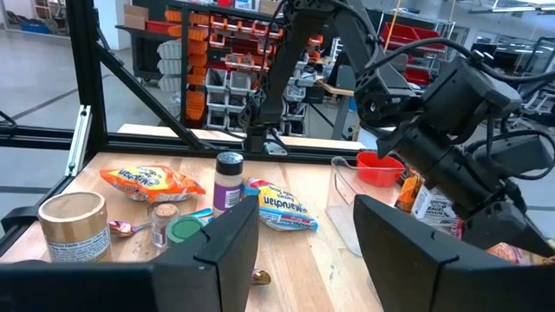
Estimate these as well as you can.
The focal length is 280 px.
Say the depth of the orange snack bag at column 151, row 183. 0.458 meters
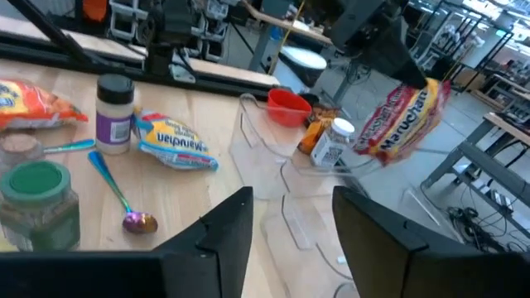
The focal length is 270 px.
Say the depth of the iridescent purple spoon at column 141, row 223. 0.318 meters
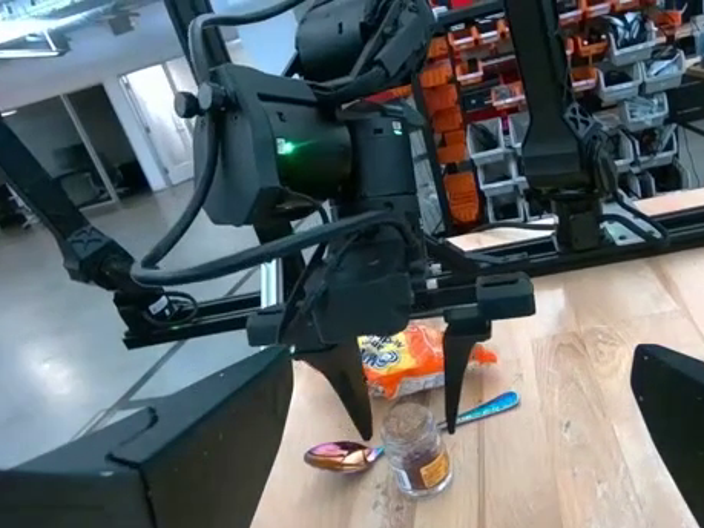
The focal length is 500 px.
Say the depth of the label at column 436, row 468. 0.331 meters
